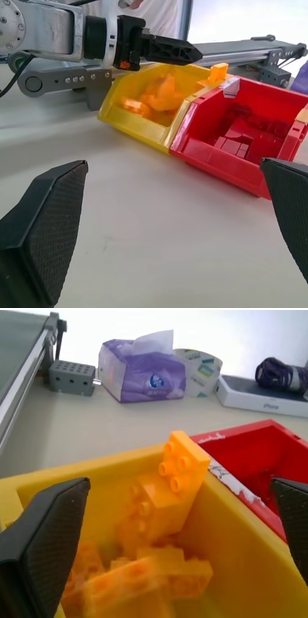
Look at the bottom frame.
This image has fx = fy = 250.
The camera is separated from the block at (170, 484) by 0.17 meters.
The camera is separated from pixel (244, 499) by 0.15 meters.
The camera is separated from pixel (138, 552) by 0.17 meters.
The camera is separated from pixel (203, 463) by 0.15 meters.
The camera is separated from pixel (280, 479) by 0.10 meters.
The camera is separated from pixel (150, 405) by 0.41 meters.
